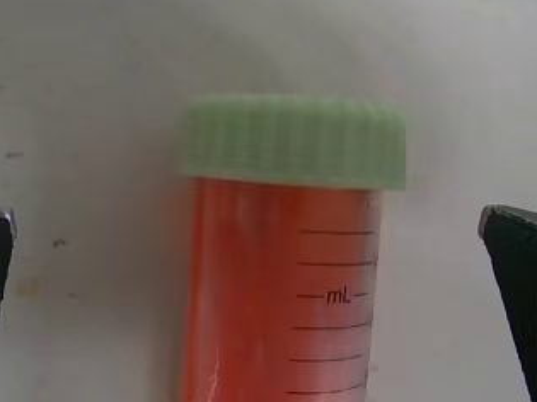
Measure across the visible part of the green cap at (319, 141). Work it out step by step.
Actual size ≈ 3.6 cm
Edge pixels: (186, 132), (404, 148)
Size in pixels = sqrt((404 - 186)^2 + (148 - 132)^2) = 219 px
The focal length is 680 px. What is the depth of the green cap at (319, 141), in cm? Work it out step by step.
Depth = focal length * actual size / size in pixels = 680 * 3.6 / 219 = 11.2 cm
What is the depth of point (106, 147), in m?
0.114
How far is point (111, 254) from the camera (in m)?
0.115
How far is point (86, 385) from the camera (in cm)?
11.5
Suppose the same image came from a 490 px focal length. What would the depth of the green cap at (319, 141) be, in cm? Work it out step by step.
Depth = focal length * actual size / size in pixels = 490 * 3.6 / 219 = 8.1 cm
